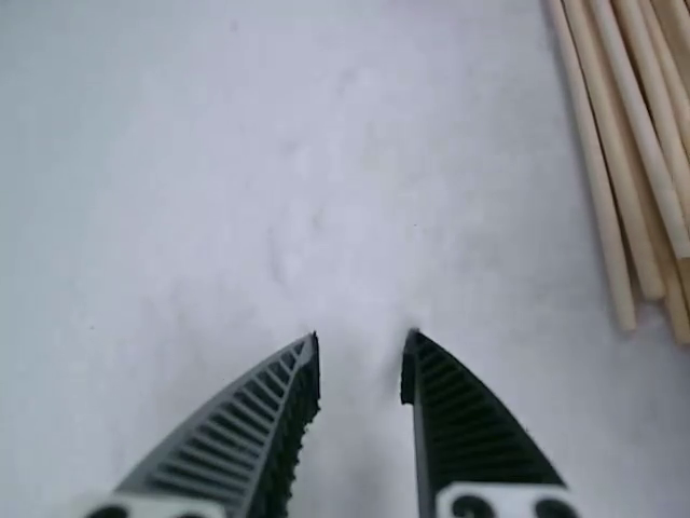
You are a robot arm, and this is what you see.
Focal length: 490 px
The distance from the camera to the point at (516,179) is 158mm.
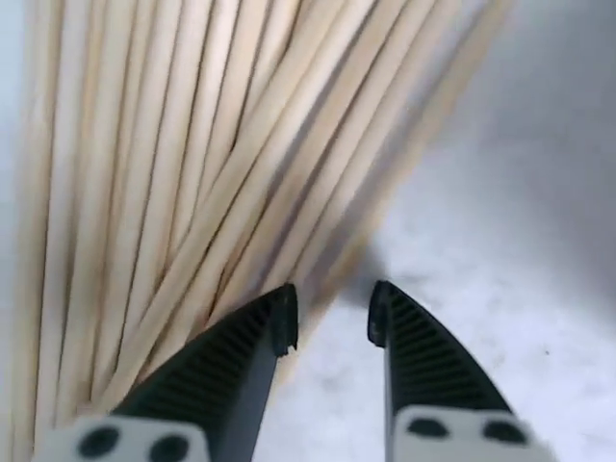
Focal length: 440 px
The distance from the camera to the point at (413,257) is 132mm.
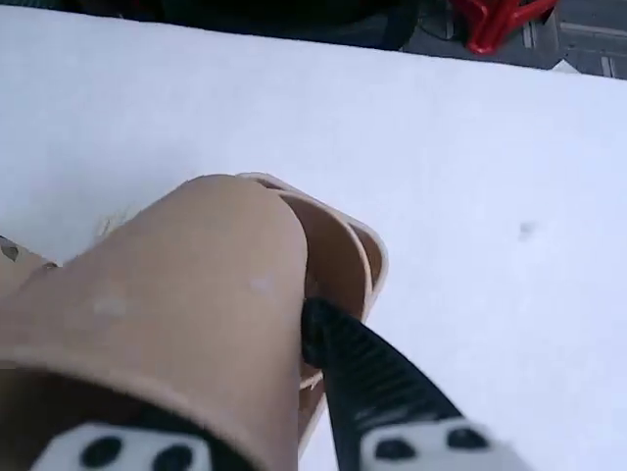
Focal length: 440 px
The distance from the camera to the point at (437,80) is 378mm.
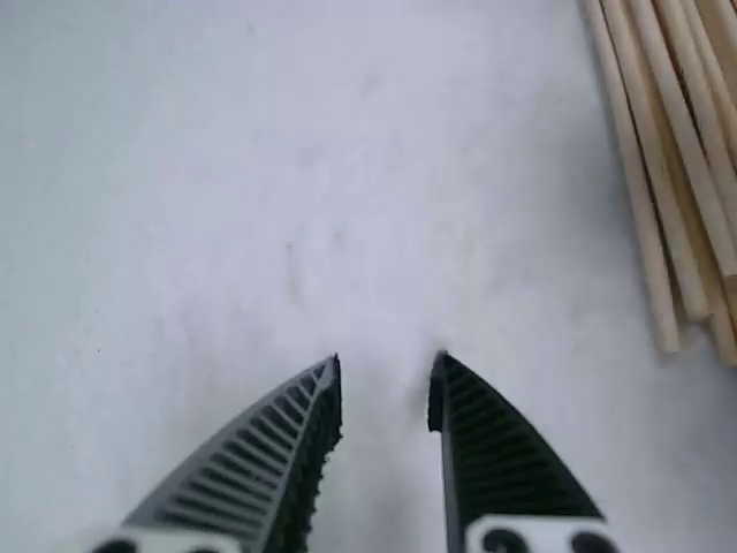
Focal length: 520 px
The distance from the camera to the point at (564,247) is 151mm.
